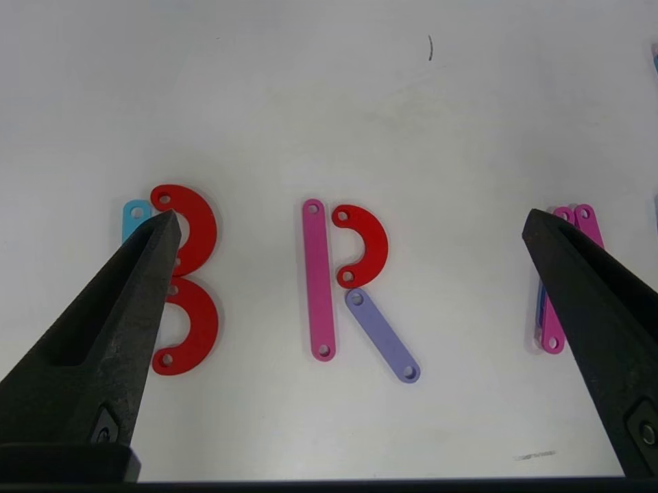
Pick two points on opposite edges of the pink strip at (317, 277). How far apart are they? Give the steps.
Physical size ~ 13.0 cm
Edge pixels: (312, 199), (324, 361)
Size in pixels = sqrt((324 - 312)**2 + (361 - 199)**2) = 162 px
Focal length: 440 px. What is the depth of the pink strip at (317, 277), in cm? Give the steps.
Distance = focal length * physical size / size in pixels = 440 * 13.0 / 162 = 35.3 cm
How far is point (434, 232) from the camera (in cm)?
38.0
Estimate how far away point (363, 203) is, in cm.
37.5
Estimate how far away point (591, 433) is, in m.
0.368
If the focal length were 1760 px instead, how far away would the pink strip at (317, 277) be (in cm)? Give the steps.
Distance = focal length * physical size / size in pixels = 1760 * 13.0 / 162 = 141.2 cm
